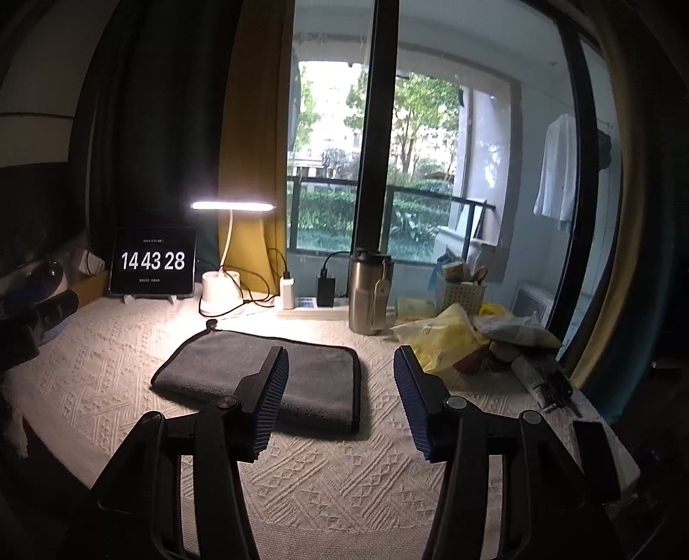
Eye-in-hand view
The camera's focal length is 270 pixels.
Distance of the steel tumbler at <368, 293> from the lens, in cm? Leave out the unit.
50.8

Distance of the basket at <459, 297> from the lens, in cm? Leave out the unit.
53.7

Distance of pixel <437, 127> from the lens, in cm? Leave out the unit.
207.8

